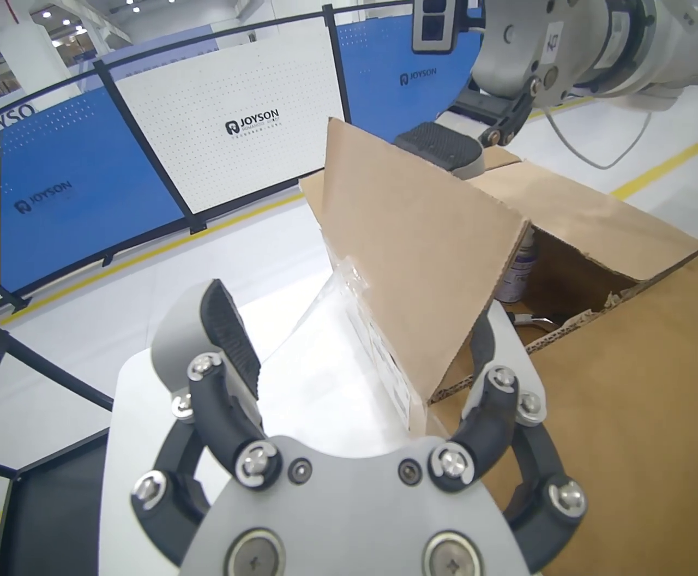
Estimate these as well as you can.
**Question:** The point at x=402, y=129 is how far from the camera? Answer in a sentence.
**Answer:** Relative to the camera, the point at x=402, y=129 sits at a depth of 8.3 feet.

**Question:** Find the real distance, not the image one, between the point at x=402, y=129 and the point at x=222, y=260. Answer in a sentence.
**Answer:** The actual distance between the point at x=402, y=129 and the point at x=222, y=260 is close to 6.8 feet.

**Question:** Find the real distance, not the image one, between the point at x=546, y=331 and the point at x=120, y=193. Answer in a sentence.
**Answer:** The actual distance between the point at x=546, y=331 and the point at x=120, y=193 is close to 8.2 feet.

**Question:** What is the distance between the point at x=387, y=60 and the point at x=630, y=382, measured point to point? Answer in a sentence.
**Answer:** Between the point at x=387, y=60 and the point at x=630, y=382, the distance is 9.2 feet.

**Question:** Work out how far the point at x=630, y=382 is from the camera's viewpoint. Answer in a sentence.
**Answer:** The scene depth at the point at x=630, y=382 is 0.4 feet.

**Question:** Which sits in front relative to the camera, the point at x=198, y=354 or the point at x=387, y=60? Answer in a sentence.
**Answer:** Of the point at x=198, y=354 and the point at x=387, y=60, the one in front from the camera's view is the point at x=198, y=354.

